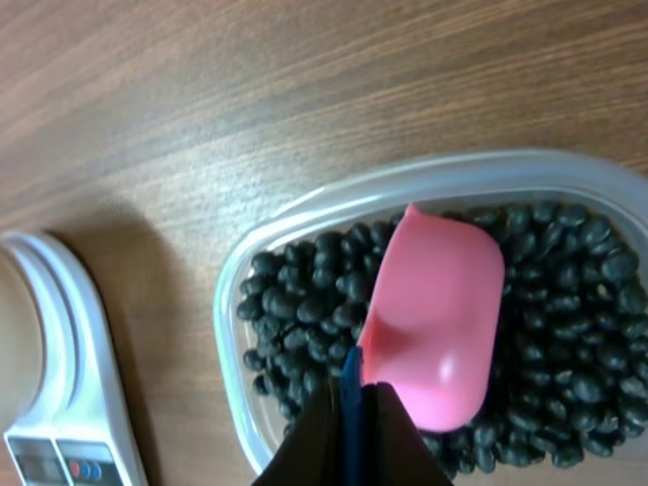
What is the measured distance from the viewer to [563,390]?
14.4cm

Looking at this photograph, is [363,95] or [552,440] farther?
[363,95]

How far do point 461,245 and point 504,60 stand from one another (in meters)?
0.09

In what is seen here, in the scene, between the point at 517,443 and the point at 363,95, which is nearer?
the point at 517,443

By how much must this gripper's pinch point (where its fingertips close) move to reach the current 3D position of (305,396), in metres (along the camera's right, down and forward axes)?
(-0.013, 0.021, 0.064)

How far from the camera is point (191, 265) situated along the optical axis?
282mm

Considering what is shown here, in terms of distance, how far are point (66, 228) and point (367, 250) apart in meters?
0.28

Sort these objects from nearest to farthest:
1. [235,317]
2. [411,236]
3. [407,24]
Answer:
[411,236], [235,317], [407,24]

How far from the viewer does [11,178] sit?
37.3cm

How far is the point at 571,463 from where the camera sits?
0.468 ft

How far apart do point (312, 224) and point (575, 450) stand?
11.9cm

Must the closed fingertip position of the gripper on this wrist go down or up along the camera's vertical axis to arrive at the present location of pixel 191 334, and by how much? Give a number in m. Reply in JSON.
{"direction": "down", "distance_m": 0.024}

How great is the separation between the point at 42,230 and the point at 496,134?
0.35 metres

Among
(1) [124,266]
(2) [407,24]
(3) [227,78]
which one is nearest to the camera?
(2) [407,24]

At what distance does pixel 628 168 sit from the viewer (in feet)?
0.52

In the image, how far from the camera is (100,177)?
1.037 ft

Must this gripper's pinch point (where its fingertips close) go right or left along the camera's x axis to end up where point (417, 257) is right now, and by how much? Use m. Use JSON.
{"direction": "right", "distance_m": 0.021}

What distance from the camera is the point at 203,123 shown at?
263 millimetres

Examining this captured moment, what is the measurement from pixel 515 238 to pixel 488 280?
0.85 inches

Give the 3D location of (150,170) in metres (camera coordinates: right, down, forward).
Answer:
(-0.111, -0.047, 0.290)

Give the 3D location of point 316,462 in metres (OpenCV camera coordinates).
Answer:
(-0.001, 0.031, 0.062)

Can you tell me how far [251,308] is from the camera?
0.541 ft

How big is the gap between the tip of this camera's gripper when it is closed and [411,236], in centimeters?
5.6

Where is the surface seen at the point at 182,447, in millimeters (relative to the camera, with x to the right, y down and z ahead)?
(-96, 141, 307)

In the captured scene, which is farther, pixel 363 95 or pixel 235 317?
pixel 363 95

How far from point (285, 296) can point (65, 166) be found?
259mm

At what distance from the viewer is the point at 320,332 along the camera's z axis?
0.514 feet
